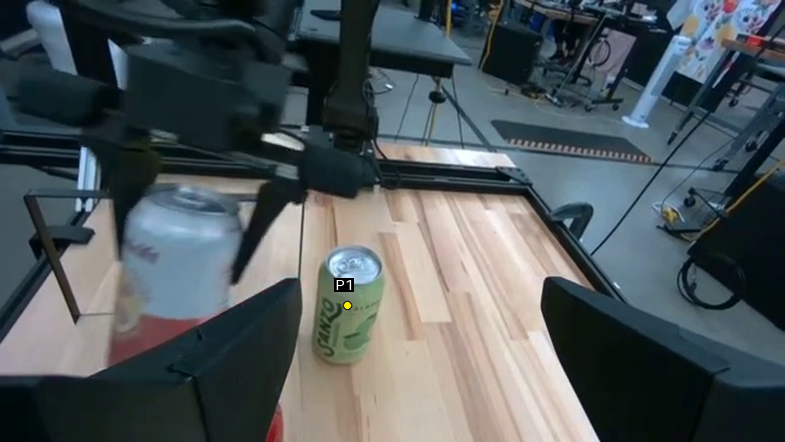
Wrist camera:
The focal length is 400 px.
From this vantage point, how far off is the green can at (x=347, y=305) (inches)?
14.5 inches

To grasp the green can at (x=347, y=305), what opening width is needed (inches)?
2.4 inches

